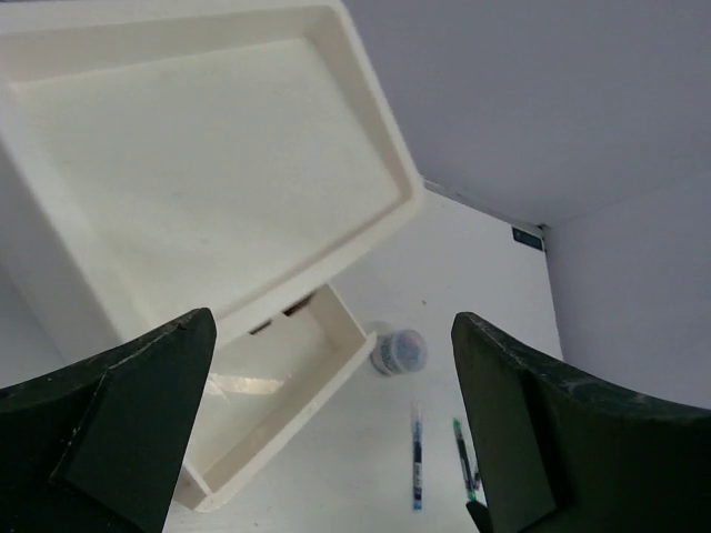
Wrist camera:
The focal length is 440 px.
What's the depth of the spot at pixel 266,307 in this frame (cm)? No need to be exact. Roughly 27 cm from the viewpoint.
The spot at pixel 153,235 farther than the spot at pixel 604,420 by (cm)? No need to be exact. The gap is 19 cm.
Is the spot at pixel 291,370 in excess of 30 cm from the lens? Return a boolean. True
